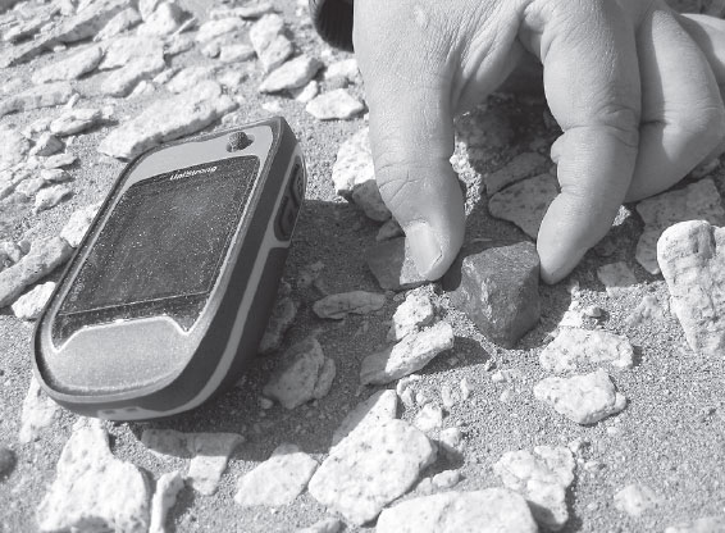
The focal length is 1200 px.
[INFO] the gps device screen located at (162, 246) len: 9 cm
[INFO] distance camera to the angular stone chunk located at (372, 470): 35 cm
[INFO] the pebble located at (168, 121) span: 6 cm
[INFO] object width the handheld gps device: 7 cm
